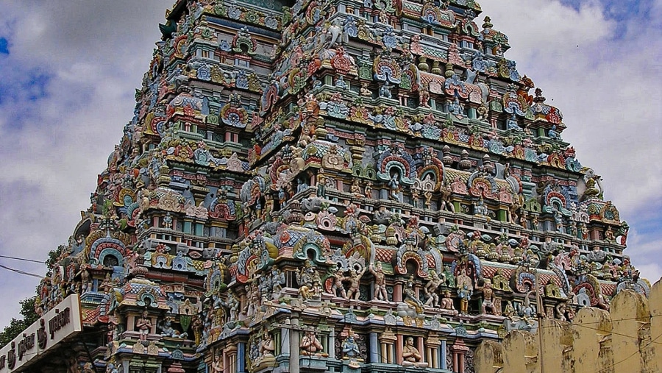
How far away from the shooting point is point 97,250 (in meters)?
30.3

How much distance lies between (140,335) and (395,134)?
9141 millimetres

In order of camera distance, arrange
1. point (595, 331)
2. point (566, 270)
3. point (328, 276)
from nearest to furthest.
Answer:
point (595, 331)
point (328, 276)
point (566, 270)

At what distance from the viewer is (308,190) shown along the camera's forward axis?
83.9ft

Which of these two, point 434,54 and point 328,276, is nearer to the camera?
point 328,276

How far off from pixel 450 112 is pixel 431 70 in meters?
1.73

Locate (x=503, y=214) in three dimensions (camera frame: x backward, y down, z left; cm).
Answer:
(-2816, 82, -506)

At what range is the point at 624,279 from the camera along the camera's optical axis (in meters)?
28.6

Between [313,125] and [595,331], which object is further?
[313,125]

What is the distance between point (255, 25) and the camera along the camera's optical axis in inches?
1359

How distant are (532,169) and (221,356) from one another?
11.6 metres

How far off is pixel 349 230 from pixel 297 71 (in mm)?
6625

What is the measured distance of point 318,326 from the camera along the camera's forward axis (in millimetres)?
22844

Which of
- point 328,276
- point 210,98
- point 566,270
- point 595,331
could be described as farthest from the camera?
point 210,98

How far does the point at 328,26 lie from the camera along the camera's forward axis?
95.3 ft

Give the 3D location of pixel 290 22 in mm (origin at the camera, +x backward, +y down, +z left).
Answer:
(-33250, -5686, 1390)

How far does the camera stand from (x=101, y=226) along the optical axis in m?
31.7

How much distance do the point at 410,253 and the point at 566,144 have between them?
927cm

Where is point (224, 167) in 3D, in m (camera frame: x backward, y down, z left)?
(-30.97, -0.62, 3.43)

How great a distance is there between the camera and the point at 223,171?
101 feet

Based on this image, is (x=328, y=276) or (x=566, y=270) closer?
(x=328, y=276)

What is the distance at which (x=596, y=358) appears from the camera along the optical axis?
16.7m

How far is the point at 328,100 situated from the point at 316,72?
1146 mm
